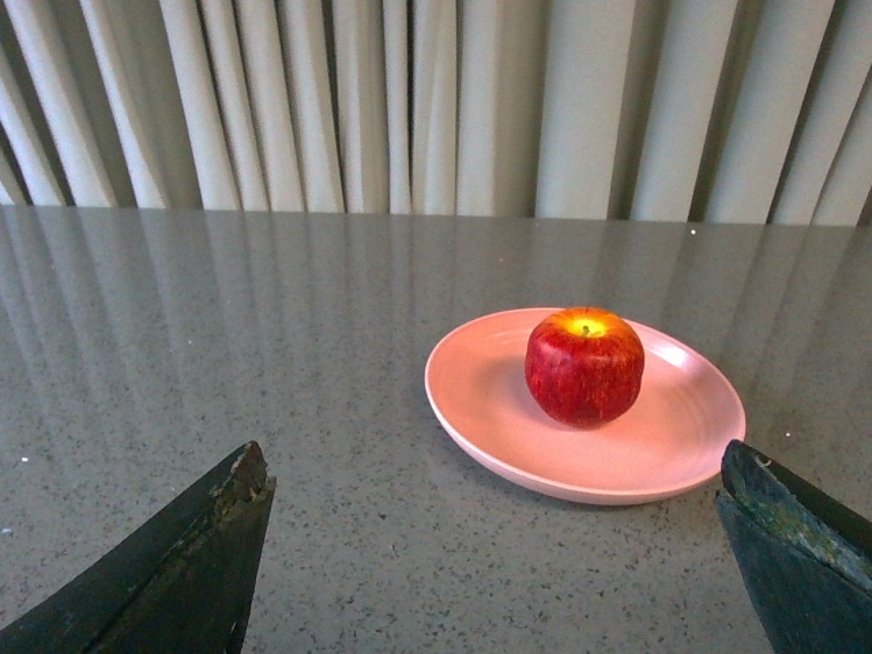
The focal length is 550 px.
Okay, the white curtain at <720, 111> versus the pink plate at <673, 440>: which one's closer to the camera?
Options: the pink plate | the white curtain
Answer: the pink plate
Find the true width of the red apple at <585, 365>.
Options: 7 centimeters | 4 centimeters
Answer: 7 centimeters
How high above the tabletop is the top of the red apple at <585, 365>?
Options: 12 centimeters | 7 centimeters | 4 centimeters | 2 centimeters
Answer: 7 centimeters
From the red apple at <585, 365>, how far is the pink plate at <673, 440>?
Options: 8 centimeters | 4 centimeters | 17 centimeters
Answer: 8 centimeters
